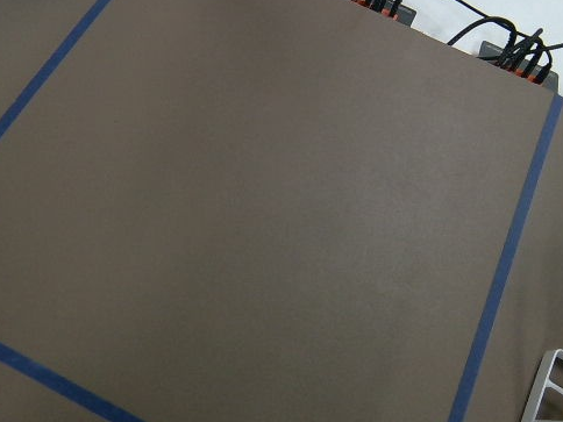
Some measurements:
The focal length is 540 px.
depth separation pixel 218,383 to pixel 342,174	6.7 cm
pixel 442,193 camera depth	44.0 cm
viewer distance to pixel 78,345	36.3 cm
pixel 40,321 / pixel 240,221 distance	15.6 cm
